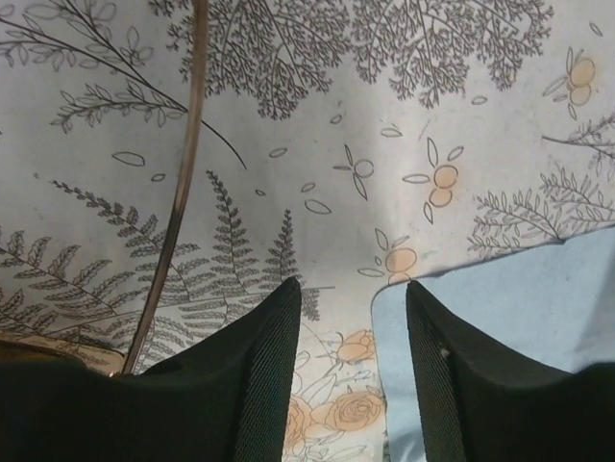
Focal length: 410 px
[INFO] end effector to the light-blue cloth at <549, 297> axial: 0.021 m
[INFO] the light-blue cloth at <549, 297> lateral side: right
